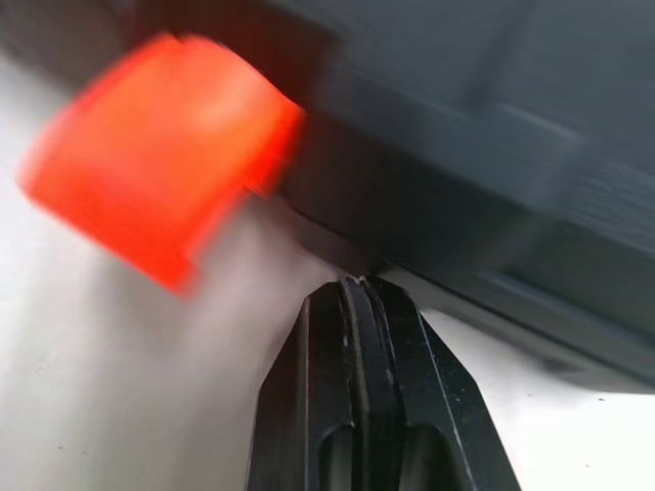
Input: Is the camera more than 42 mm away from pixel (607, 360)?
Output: yes
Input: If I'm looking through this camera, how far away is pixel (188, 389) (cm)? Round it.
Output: That's 9 cm.
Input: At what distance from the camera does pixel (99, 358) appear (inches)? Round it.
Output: About 4 in from the camera.
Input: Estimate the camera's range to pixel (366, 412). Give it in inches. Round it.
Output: Roughly 2 in.
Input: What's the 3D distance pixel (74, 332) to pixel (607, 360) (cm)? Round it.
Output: Estimated: 12 cm.
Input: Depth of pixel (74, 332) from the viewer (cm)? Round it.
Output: Roughly 10 cm from the viewpoint.
